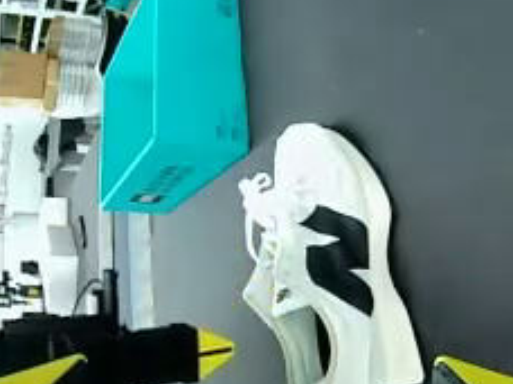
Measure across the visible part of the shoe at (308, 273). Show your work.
True size ≈ 12.4 cm
Edge pixels: (248, 286), (387, 258)
Size in pixels = √((387 − 248)² + (286 − 258)²) = 142 px
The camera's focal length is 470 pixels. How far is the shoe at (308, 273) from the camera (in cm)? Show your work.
Distance = focal length × true size ÷ size in pixels = 470 × 12.4 ÷ 142 = 41.0 cm
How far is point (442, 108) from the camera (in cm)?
37.2
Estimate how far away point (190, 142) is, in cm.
61.3
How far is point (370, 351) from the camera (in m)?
0.356
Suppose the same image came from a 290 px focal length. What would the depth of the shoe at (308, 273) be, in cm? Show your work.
Distance = focal length × true size ÷ size in pixels = 290 × 12.4 ÷ 142 = 25.3 cm
